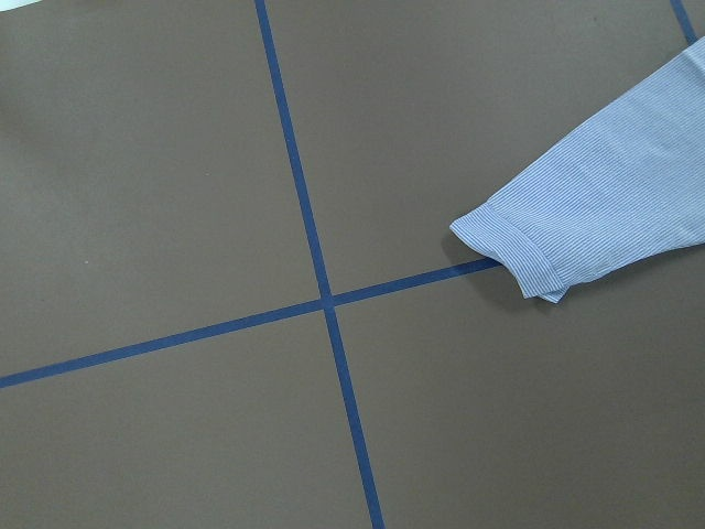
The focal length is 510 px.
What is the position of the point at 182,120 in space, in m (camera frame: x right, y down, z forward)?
(-0.170, -0.147, 0.511)

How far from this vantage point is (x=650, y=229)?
0.449 metres

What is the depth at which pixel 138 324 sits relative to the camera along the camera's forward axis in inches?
18.72

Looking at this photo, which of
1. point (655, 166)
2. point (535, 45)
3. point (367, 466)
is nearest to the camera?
point (367, 466)

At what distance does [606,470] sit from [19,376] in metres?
0.528

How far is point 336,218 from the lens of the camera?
48.1cm

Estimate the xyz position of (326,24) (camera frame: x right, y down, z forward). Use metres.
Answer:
(-0.027, -0.246, 0.520)

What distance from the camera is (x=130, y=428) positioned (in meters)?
0.459

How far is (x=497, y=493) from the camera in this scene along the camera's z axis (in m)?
0.428

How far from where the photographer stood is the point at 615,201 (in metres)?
0.465

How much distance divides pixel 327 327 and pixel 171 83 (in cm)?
29.6

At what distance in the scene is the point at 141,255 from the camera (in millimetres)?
488

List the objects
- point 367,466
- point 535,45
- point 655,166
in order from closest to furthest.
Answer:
point 367,466 < point 655,166 < point 535,45

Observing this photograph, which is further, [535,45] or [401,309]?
[535,45]

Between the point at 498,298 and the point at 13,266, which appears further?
the point at 13,266

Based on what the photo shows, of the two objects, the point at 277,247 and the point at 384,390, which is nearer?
the point at 384,390

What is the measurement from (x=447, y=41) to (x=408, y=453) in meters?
0.392

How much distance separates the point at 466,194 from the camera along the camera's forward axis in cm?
47.7

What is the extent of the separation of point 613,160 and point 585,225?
73 mm

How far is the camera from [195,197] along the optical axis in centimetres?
49.5

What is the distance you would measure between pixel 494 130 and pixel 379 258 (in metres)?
0.165

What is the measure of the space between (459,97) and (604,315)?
9.52 inches

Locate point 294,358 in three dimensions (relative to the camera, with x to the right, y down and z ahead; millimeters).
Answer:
(-52, 82, 460)
